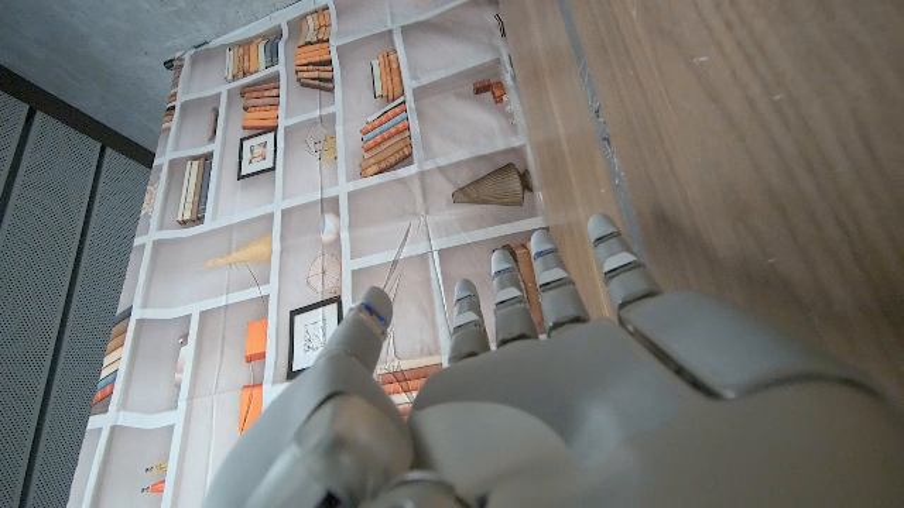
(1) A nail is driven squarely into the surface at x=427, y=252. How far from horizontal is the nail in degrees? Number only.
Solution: 0
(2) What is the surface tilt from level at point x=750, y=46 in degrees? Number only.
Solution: 0
